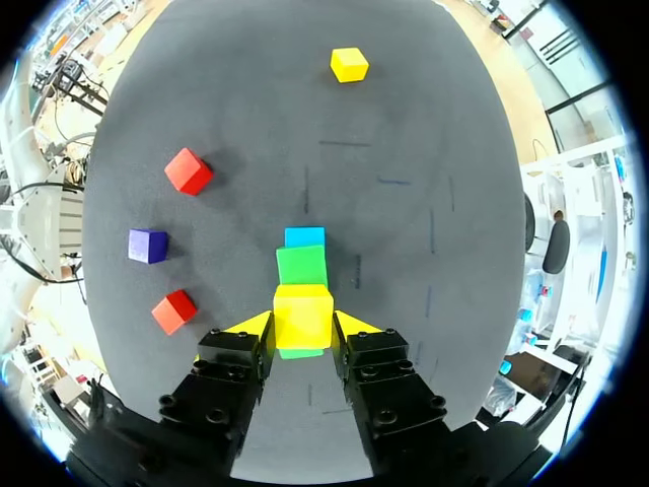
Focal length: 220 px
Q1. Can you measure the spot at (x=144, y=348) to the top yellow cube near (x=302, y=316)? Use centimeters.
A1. About 24.8 centimeters.

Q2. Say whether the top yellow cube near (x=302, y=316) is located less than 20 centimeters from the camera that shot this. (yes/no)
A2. Yes.

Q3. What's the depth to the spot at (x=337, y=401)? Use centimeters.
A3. About 19.6 centimeters.

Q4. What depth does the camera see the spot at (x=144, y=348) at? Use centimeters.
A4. About 18.3 centimeters.

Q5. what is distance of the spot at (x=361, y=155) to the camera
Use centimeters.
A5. About 19.4 centimeters.

